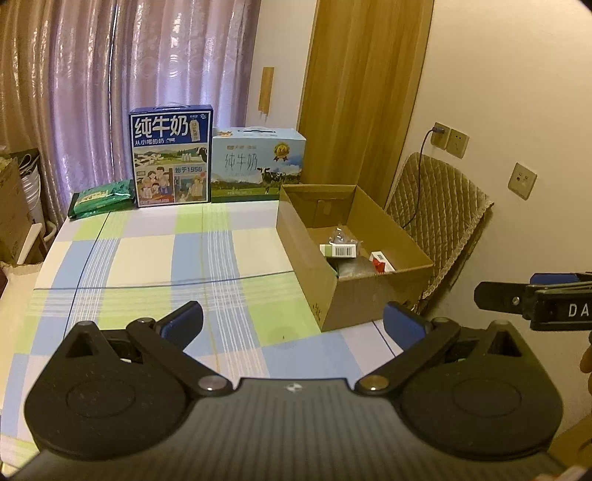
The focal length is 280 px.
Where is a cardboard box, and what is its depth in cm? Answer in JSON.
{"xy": [309, 212], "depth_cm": 70.3}
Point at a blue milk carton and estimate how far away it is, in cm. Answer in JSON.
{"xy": [171, 139], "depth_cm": 64.5}
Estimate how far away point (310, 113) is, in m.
0.839
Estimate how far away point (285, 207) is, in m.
0.612
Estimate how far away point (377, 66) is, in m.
0.769
